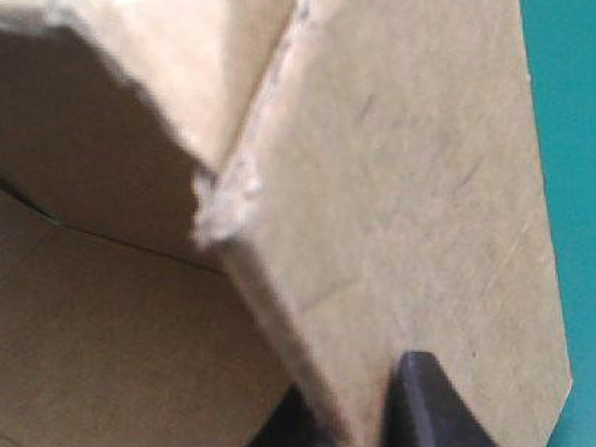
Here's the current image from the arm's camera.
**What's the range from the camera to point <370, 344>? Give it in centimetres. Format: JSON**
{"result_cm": 10.3}

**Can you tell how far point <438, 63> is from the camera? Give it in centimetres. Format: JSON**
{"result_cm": 11.4}

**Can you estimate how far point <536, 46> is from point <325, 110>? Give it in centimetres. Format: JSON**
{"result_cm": 33.8}

